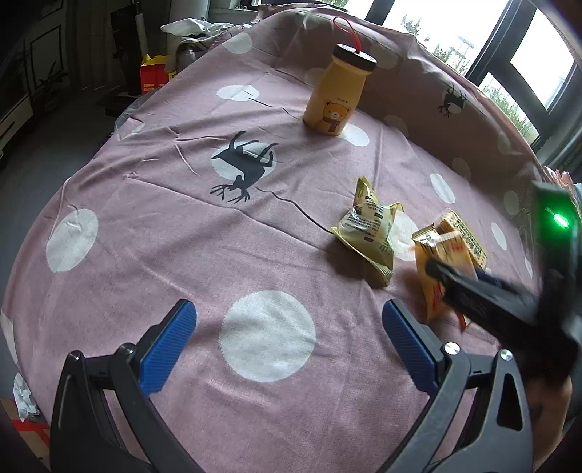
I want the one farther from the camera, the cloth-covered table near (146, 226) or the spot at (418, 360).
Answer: cloth-covered table near (146, 226)
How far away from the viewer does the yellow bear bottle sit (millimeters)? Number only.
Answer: 251
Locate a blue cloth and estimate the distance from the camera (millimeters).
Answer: Blue cloth not visible.
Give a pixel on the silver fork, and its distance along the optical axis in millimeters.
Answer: No silver fork visible.
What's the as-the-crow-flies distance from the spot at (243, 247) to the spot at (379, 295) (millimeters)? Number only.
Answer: 126
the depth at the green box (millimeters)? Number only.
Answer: Not in view.
